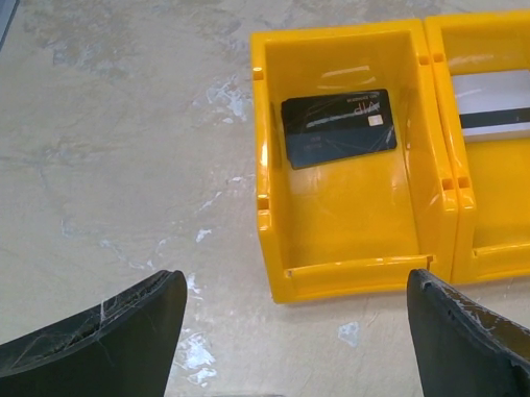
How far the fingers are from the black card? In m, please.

0.236

